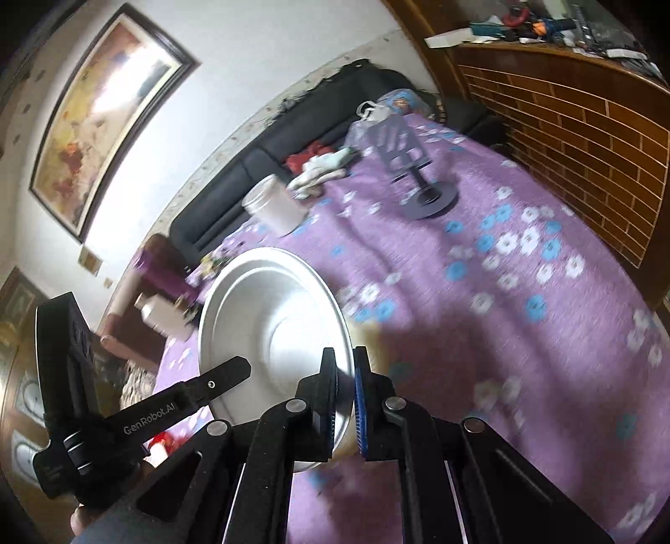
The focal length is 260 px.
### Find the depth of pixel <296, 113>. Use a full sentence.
Relative to the camera, pixel <296, 113> sits at a depth of 1.214 m.

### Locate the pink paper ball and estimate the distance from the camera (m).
I can't tell, because I don't see any pink paper ball.

